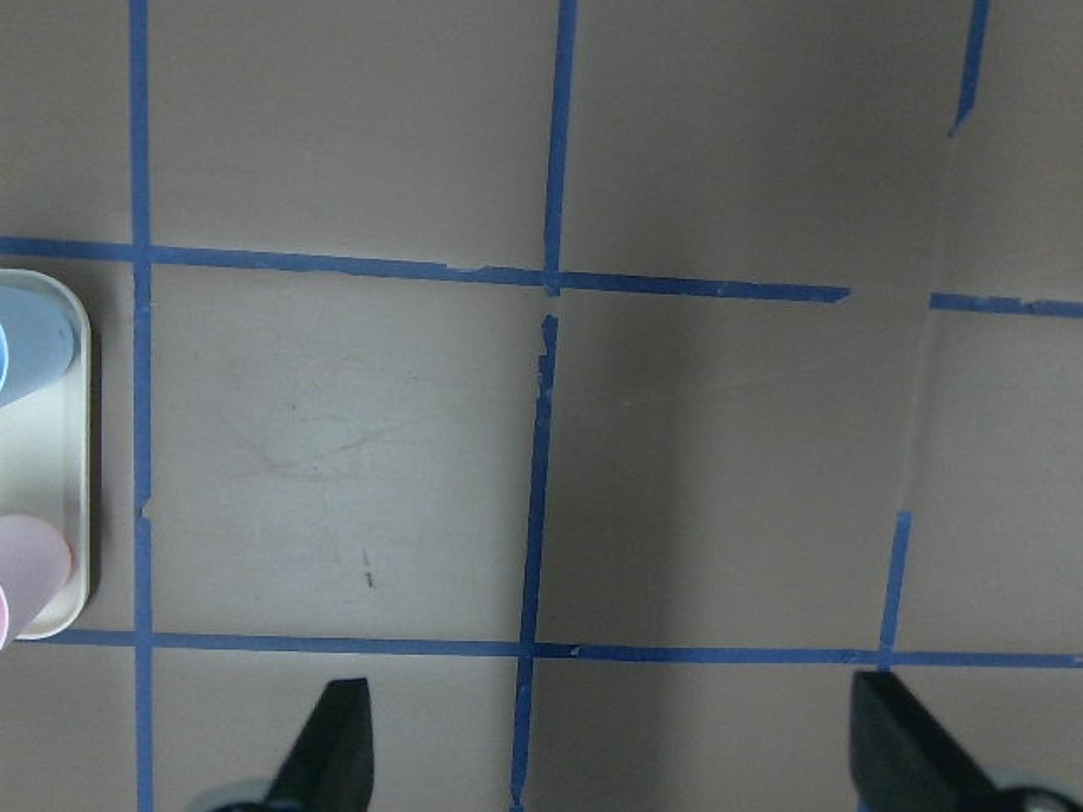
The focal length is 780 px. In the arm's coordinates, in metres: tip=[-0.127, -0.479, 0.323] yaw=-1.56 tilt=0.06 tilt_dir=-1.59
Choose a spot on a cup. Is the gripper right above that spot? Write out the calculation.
Cup: pixel (36, 329)
Where the gripper would land: (540, 440)
Offset right in the picture ≈ -0.264 m
Offset up in the picture ≈ 0.076 m
Picture right, in the arm's axes = (cos(yaw), sin(yaw)) = (cos(-1.56), sin(-1.56)) = (0.011, -1.000)
Picture up, in the arm's axes = (-sin(yaw), cos(yaw)) = (1.000, 0.011)
Move = offset right × picture right + offset up × picture up = -0.264 × (0.011, -1.000) + 0.076 × (1.000, 0.011) = (0.073, 0.265) m
Target = tip + move = (-0.127, -0.479) + (0.073, 0.265) = (-0.054, -0.214) m
Distance to move = √(0.073² + 0.265²) = 0.275 m
Lined up (within 0.02 m)? 0.275 ≥ 0.02, so no
